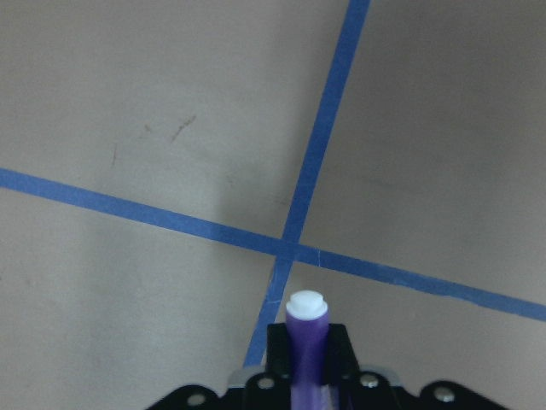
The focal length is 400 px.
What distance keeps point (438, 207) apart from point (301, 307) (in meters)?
0.117

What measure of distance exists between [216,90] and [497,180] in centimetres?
16.2

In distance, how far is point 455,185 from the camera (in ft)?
0.722

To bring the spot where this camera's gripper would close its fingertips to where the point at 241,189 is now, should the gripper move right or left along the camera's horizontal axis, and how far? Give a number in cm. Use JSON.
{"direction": "left", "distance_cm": 3.1}

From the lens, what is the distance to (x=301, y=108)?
0.207m

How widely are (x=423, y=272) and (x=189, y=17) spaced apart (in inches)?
7.38

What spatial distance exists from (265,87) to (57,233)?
0.137m

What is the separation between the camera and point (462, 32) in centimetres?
20.2

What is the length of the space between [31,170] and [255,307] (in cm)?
14.2

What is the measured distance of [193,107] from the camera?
204 mm

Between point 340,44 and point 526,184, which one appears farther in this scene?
point 526,184

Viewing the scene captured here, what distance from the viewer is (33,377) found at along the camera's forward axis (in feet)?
0.764

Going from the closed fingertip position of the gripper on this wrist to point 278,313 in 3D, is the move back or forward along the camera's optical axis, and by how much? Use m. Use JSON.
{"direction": "forward", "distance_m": 0.072}

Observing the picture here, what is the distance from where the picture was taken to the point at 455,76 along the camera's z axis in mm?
207

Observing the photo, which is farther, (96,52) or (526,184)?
(526,184)

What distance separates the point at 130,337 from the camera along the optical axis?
23.0cm

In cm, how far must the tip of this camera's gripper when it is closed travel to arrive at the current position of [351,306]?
8.0

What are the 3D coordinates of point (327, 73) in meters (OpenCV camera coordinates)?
(0.027, -0.069, 0.204)

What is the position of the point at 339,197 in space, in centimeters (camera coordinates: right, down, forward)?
(3.5, -0.5, 21.8)

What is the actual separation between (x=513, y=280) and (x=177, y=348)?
203 mm

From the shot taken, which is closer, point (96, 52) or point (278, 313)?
point (96, 52)

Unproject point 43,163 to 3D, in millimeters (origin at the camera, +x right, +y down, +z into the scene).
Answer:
(-121, -23, 207)

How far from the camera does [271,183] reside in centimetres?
21.5

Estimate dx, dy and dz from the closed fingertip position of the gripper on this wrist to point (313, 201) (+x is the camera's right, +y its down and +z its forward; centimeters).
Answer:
(0.9, -6.0, 5.8)

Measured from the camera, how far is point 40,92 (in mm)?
199
